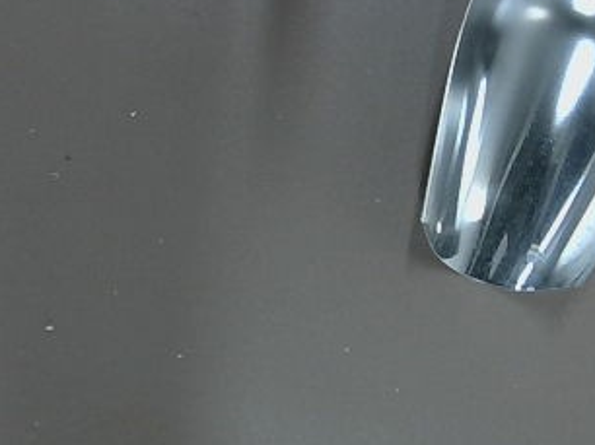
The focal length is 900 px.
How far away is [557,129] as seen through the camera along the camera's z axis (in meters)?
0.355

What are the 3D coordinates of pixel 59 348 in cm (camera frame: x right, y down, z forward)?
(-9.9, 5.3, 37.3)

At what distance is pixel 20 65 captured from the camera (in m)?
0.377

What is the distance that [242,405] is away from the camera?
375 mm

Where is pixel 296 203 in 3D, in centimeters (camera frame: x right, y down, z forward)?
(0.0, -0.8, 37.8)

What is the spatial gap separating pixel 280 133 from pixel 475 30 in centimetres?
8.9

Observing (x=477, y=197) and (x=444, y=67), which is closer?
(x=477, y=197)

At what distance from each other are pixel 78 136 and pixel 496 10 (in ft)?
0.582

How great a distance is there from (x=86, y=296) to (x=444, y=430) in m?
0.159

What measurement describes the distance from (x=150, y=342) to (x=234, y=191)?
72 millimetres

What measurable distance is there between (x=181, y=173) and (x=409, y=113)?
0.326 ft

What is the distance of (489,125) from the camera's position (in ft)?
1.162

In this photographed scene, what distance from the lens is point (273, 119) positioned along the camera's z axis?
1.244ft

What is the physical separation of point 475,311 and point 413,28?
4.83 inches

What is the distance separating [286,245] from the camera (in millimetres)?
377

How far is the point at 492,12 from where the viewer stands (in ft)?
1.146

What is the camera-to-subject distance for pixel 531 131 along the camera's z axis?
1.164 ft

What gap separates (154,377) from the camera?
37.4cm

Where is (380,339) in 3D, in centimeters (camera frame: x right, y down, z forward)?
(3.4, 4.9, 37.7)
